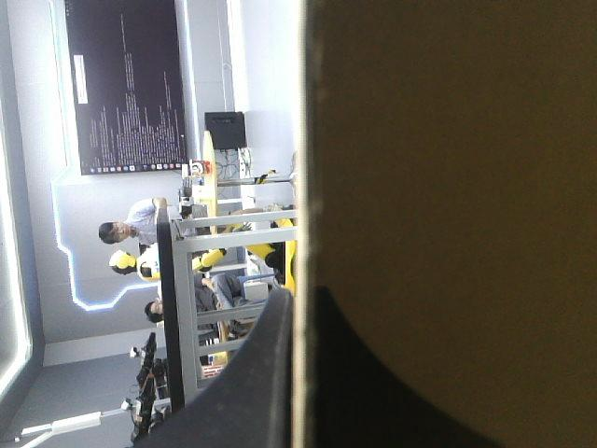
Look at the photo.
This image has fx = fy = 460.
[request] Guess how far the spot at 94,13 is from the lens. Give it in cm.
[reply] 514.9 cm.
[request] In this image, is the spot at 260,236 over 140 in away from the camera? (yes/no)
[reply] No.
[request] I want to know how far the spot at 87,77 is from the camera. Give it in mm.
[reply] 5206 mm.
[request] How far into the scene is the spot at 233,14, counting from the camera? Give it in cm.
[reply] 546.2 cm.
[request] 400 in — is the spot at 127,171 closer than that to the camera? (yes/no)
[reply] Yes.
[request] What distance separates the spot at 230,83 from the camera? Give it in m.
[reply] 5.518 m.
